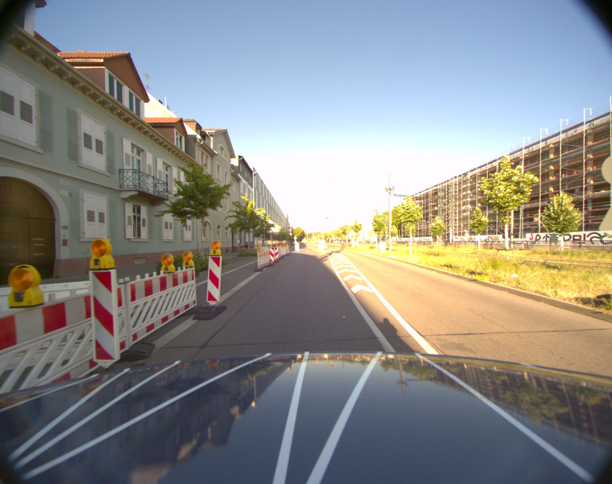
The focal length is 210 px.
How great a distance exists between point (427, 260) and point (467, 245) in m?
28.1

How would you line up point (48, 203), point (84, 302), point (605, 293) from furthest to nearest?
point (48, 203), point (605, 293), point (84, 302)

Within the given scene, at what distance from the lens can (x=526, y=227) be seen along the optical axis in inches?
1738

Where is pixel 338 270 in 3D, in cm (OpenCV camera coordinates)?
(171, 143, 1184)

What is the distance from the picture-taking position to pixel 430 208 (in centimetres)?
7819

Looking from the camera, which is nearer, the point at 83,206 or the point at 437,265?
the point at 83,206

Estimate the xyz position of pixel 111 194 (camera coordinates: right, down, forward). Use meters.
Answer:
(-10.07, -2.57, 11.04)

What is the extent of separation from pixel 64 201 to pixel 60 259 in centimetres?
236

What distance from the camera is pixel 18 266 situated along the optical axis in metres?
7.54

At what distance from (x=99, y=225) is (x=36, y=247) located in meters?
2.52

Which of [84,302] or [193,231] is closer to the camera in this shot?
[84,302]

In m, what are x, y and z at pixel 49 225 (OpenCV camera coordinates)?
(-10.14, -0.73, 8.45)

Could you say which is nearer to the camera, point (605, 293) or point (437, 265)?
point (605, 293)

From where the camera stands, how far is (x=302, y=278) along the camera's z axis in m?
9.88

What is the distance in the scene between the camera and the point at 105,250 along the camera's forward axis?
34.9ft

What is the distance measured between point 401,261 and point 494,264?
524 centimetres

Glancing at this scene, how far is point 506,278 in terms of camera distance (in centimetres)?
771

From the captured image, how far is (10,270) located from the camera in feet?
24.0

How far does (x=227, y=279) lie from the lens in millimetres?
10106

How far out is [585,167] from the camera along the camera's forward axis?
35.0m

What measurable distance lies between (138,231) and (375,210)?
90.3 ft

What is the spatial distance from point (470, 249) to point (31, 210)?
3729cm

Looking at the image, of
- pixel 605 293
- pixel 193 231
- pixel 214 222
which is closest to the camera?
pixel 605 293
